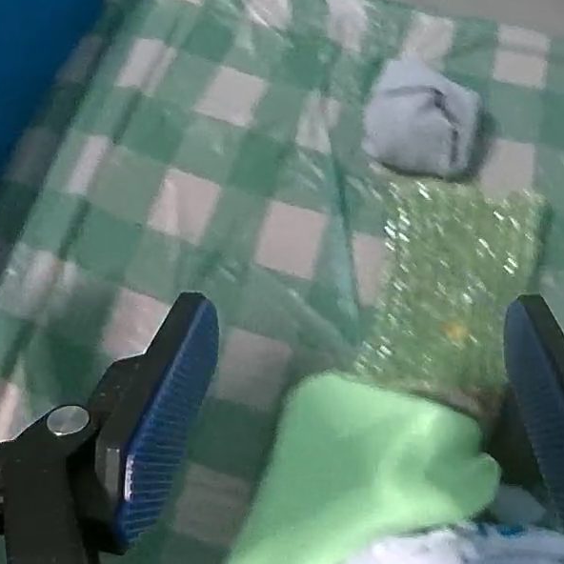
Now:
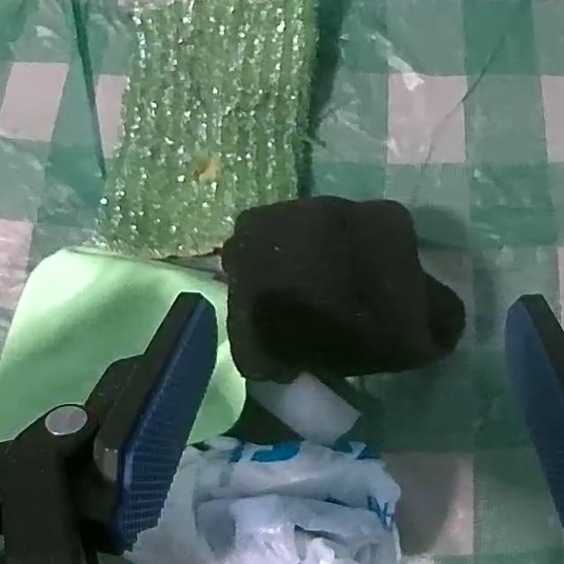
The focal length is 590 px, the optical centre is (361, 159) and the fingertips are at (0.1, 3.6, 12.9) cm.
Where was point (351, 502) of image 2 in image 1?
[546, 558]
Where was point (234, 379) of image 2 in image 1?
[484, 483]
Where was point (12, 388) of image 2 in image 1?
[287, 480]
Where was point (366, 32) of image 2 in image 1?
out of view
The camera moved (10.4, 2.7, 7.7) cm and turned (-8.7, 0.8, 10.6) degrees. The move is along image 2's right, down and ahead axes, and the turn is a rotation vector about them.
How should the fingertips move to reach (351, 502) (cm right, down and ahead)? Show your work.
Same point in image 1: (546, 558)
Lens distortion: too large to triangulate
Depth ≈ 13.2 cm
Right of the camera ≈ -0.3 cm
Down from the camera ≈ 8.7 cm
Offset = (right, down, depth) - fingertips = (-0.3, 8.7, 13.2) - (0.1, 3.6, 12.9) = (-0.4, 5.1, 0.3) cm
Between the fingers? no
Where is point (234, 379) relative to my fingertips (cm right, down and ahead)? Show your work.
Same point in image 1: (484, 483)
Lens distortion: too large to triangulate
Depth ≈ 15.4 cm
Right of the camera ≈ -3.6 cm
Down from the camera ≈ 6.1 cm
Offset = (right, down, depth) - fingertips = (-3.6, 6.1, 15.4) - (0.1, 3.6, 12.9) = (-3.7, 2.5, 2.5) cm
Between the fingers? no
